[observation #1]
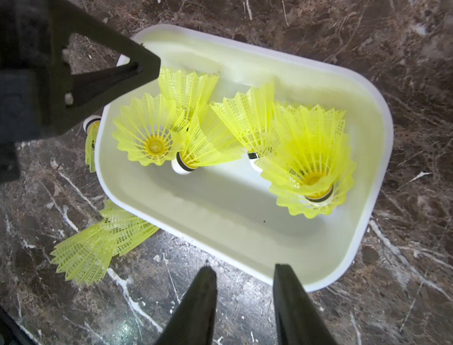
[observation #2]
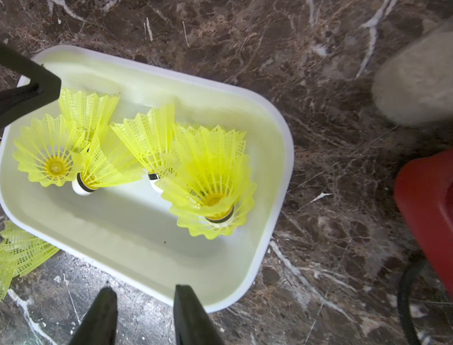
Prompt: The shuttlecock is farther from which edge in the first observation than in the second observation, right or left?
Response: Left

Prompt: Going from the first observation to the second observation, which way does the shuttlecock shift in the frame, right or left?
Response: Left

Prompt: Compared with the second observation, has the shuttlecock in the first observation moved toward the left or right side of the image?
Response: Right

